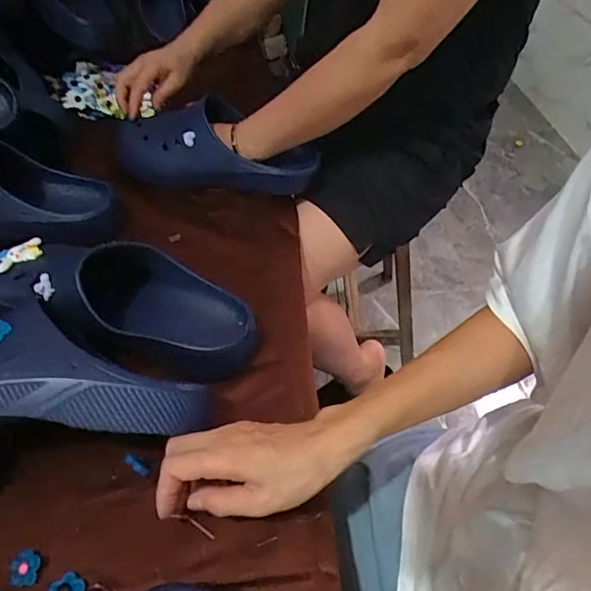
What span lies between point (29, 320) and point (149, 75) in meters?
0.49

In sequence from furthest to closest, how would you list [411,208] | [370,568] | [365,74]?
[411,208] → [365,74] → [370,568]

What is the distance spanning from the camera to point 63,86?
911 millimetres

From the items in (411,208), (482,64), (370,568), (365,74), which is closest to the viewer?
(370,568)

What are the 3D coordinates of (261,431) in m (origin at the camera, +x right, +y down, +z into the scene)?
(-0.026, 0.101, 0.375)

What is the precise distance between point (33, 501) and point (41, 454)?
41 millimetres

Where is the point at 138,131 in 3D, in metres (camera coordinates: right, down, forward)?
(-0.228, -0.239, 0.735)

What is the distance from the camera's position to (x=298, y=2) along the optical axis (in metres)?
1.16

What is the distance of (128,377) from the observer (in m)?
0.39

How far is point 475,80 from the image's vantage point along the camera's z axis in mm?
690

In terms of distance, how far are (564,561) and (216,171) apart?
1.894ft

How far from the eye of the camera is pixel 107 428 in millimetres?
376

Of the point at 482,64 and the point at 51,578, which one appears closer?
the point at 51,578

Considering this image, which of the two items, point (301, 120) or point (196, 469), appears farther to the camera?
point (301, 120)

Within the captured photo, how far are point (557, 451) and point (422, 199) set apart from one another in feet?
1.78

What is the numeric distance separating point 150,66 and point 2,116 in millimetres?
218

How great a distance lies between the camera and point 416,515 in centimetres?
48.9

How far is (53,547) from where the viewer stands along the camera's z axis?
400 mm

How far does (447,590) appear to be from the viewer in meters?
0.41

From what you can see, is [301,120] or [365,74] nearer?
[365,74]

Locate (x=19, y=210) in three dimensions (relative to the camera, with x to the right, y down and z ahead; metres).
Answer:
(-0.335, -0.104, 0.613)

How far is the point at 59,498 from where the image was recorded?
0.43m

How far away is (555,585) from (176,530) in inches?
10.56
